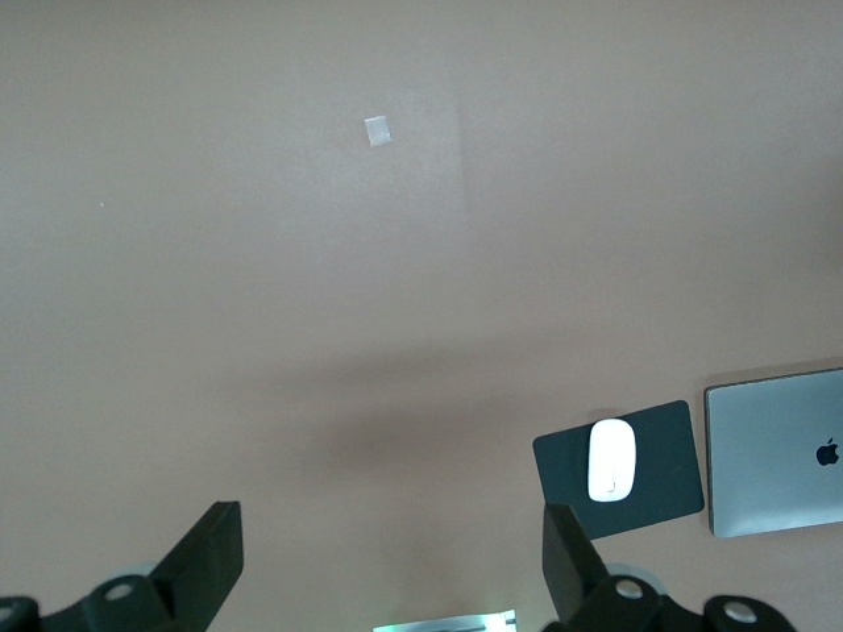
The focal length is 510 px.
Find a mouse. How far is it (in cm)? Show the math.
Location: (613, 458)
Edges: (589, 460), (635, 460)
Apparent size = 635 - 589 = 46 px
True size ≈ 6.0 cm
Distance = focal length × true size / apparent size = 510 × 6.0 / 46 = 66.5 cm
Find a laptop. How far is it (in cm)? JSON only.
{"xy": [777, 449], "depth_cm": 66.3}
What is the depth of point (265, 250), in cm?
59.9
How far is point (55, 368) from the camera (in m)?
0.613
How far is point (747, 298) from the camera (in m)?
0.631
